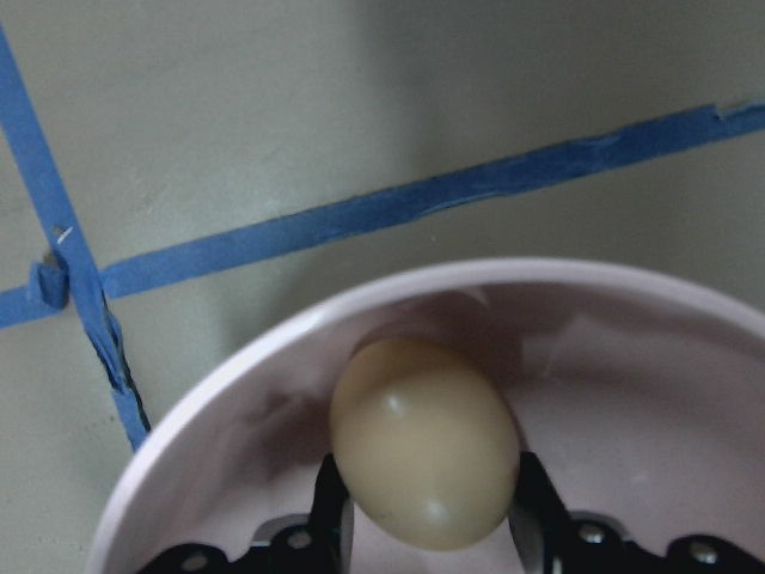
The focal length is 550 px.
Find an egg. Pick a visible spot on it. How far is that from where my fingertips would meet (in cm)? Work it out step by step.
Where the fingertips would meet: pixel (428, 488), depth ≈ 16.0 cm
Egg: pixel (423, 433), depth ≈ 12.2 cm
Forward = object depth - fingertip depth = 12.2 - 16.0 = -3.8 cm
Right of the fingertips ≈ -0.4 cm
Down from the fingertips ≈ -2.6 cm
Distance = sqrt(forward^2 + right^2 + down^2) = sqrt((-3.8)^2 + (-0.4)^2 + (-2.6)^2) = 4.6 cm
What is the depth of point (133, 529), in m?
0.128
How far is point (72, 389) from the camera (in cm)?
16.0
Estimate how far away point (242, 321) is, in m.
0.155
